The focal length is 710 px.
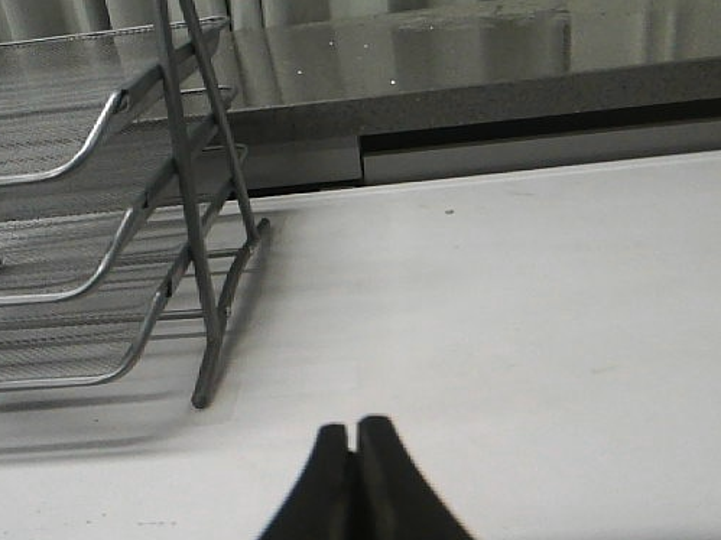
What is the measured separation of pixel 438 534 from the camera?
3.06 inches

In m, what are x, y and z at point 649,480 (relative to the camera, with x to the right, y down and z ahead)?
(0.141, 0.103, 0.351)

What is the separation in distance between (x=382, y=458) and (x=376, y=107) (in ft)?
2.109

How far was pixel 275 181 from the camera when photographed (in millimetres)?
755

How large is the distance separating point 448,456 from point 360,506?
0.305 meters

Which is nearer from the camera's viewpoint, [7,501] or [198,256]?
[7,501]

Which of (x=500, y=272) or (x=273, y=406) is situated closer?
(x=273, y=406)

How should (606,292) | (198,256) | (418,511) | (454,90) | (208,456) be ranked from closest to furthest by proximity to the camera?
(418,511), (208,456), (198,256), (606,292), (454,90)

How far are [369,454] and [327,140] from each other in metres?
0.652

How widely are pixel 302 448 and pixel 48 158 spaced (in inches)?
8.44

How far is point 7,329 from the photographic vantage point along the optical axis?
54.5cm

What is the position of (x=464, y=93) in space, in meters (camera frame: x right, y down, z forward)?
(0.102, -0.173, 0.702)

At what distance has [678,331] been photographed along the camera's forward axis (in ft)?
1.508

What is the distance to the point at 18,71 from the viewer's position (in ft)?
2.145

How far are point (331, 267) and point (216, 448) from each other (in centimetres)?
22.3

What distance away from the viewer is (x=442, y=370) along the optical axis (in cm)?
44.9

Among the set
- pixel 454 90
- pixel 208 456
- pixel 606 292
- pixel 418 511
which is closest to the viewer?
pixel 418 511

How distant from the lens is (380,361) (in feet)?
1.526

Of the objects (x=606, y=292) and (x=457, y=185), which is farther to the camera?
(x=457, y=185)

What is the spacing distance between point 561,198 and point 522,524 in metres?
0.394

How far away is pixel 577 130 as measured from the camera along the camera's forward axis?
744 millimetres

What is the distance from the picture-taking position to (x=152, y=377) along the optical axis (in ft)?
1.567

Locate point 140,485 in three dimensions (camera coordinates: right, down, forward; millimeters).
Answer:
(-119, 117, 385)
